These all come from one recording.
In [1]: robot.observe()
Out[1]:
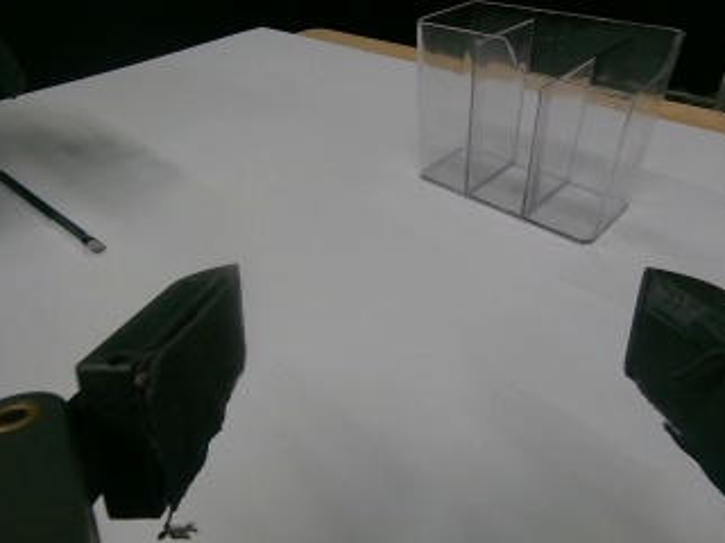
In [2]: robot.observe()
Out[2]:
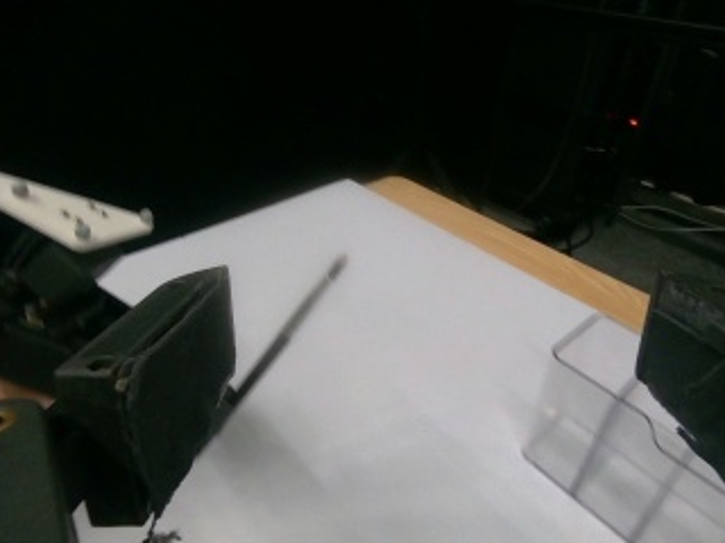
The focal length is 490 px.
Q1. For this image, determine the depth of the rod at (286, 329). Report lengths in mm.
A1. Depth: 457mm.

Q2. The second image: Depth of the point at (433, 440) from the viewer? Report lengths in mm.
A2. It's 359mm away.

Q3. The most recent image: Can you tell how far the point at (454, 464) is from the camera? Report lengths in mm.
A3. About 342mm.

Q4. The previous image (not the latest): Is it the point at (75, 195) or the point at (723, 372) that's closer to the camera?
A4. I'd say the point at (723, 372).

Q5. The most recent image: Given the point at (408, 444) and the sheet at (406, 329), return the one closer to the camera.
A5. The point at (408, 444) is in front.

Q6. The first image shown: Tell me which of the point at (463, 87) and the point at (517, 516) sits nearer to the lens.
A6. That would be the point at (517, 516).

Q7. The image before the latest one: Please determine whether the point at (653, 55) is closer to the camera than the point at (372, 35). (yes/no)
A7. Yes

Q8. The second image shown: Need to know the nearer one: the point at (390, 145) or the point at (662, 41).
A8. The point at (662, 41) is closest.

